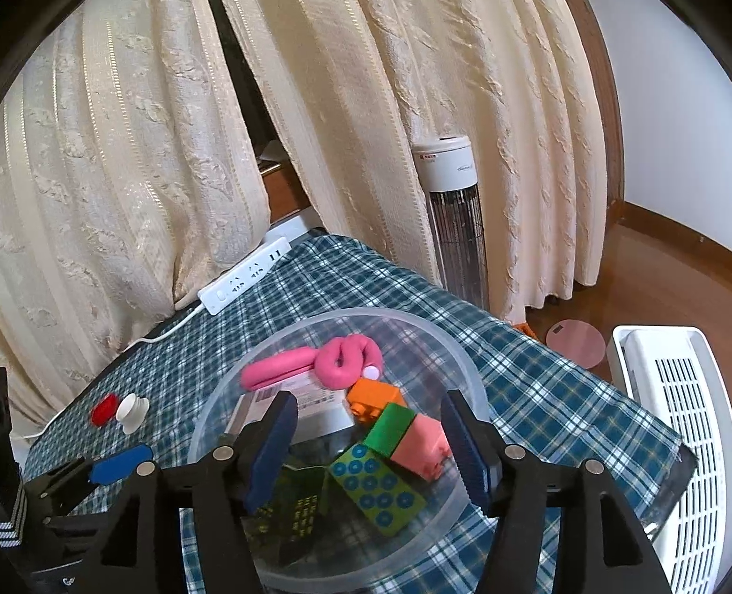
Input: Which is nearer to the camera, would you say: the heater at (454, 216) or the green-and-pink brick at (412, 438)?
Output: green-and-pink brick
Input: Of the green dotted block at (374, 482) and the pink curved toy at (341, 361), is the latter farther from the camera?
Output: Yes.
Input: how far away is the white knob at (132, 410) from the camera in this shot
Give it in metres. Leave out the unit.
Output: 0.269
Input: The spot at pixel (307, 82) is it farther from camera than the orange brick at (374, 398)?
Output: Yes.
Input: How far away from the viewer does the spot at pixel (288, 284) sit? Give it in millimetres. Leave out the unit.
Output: 421
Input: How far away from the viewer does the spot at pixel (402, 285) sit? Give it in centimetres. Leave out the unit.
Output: 32.2
